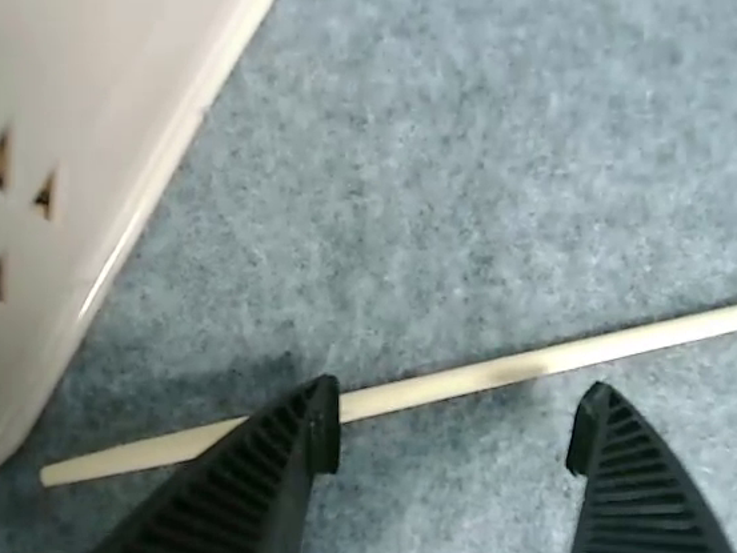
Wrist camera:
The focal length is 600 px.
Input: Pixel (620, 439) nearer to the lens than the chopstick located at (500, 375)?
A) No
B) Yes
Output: B)
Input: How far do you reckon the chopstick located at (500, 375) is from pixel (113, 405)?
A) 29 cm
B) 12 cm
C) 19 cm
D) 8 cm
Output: D)
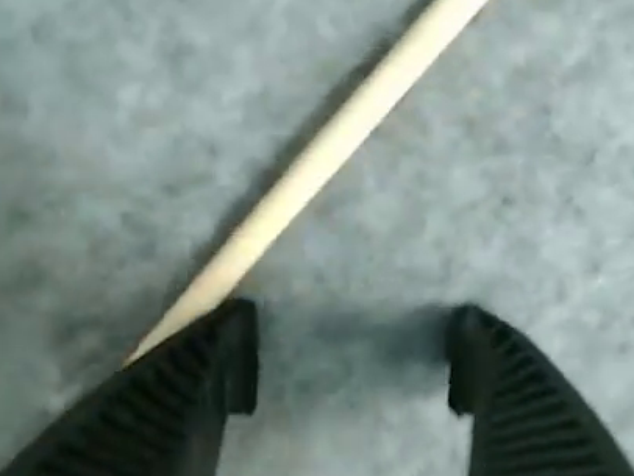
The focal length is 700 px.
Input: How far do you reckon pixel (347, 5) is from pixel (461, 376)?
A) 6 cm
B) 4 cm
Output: A)
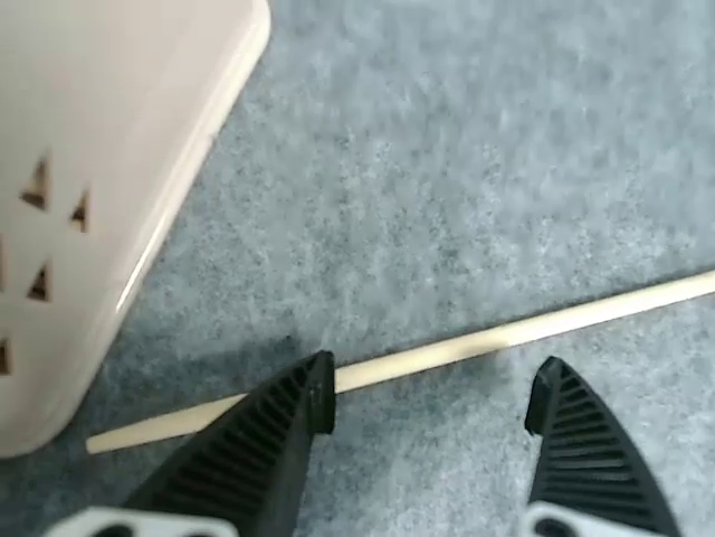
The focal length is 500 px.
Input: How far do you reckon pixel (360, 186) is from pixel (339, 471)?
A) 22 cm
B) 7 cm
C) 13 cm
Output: B)
